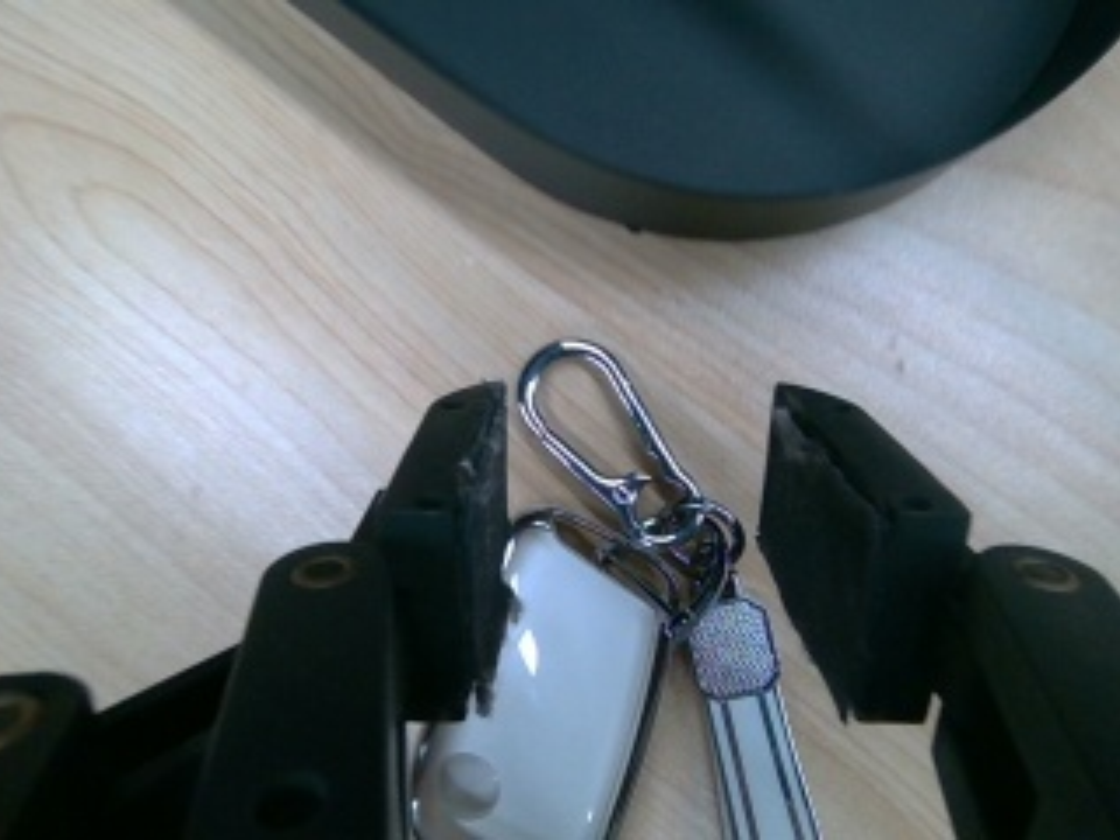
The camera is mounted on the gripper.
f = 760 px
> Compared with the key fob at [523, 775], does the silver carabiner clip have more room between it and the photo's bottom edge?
yes
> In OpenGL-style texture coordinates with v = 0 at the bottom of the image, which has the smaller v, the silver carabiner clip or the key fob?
the key fob
